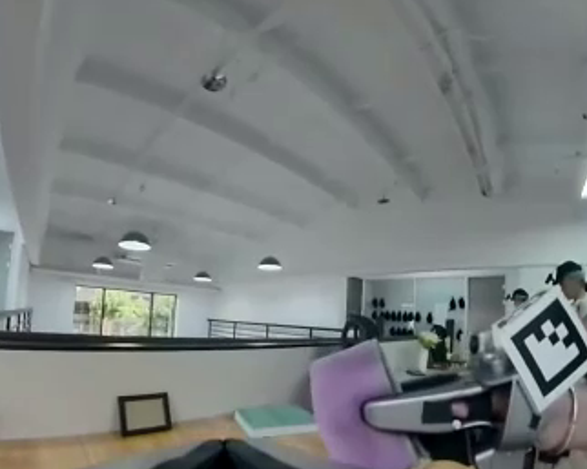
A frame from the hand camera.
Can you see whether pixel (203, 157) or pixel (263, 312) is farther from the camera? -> pixel (263, 312)
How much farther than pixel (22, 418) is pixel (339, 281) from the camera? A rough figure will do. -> 19 feet
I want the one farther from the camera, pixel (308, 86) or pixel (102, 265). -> pixel (102, 265)
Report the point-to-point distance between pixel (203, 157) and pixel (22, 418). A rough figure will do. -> 14 feet
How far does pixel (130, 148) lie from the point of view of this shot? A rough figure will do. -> 12 feet
